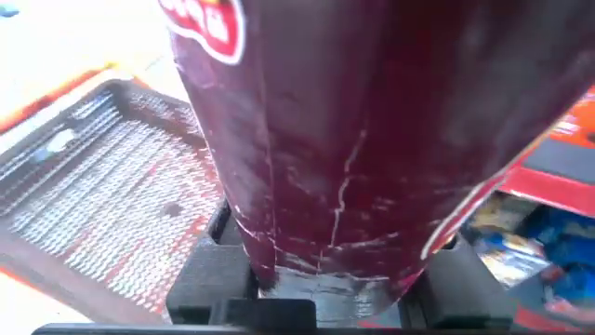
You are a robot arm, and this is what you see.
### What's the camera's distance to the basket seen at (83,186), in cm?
About 51.2 cm

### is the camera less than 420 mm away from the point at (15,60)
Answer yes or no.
No

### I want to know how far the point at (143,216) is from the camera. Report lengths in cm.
About 49.1 cm

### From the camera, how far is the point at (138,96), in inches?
About 22.2 in

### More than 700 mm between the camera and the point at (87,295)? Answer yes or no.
No

